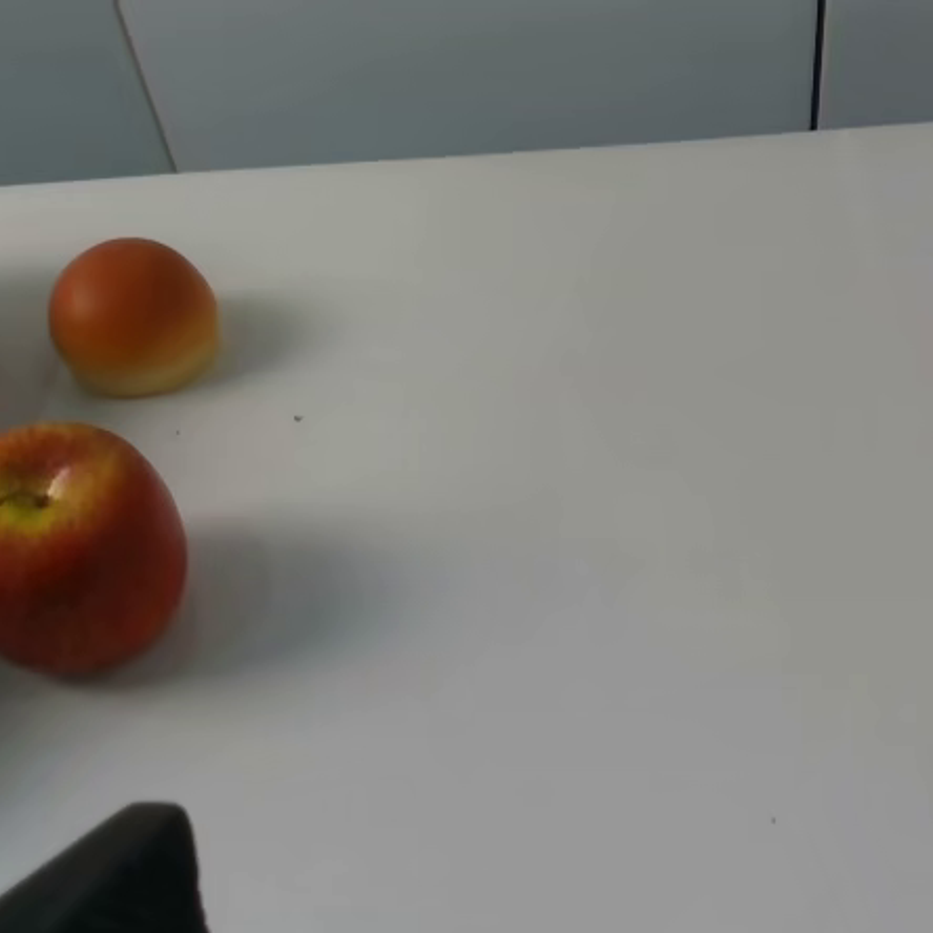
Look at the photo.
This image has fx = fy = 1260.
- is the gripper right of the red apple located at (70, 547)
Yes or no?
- yes
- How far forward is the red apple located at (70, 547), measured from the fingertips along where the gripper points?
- 27.4 cm
